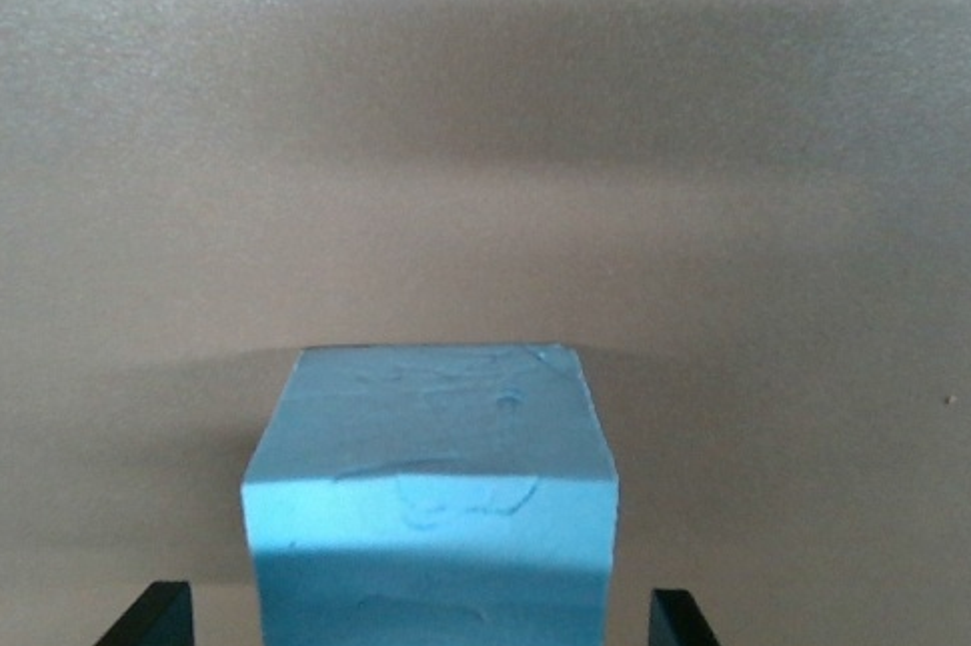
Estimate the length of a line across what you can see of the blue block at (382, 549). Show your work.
True span ~ 5.6 cm
Edge pixels: (251, 551), (614, 548)
Span in pixels = sqrt((614 - 251)**2 + (551 - 548)**2) = 363 px
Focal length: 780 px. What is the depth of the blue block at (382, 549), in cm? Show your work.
Depth = focal length * true span / span in pixels = 780 * 5.6 / 363 = 12.0 cm
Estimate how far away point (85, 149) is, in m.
0.150
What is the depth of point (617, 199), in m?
0.158
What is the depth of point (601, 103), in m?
0.151
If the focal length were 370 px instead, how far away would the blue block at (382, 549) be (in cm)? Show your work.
Depth = focal length * true span / span in pixels = 370 * 5.6 / 363 = 5.7 cm
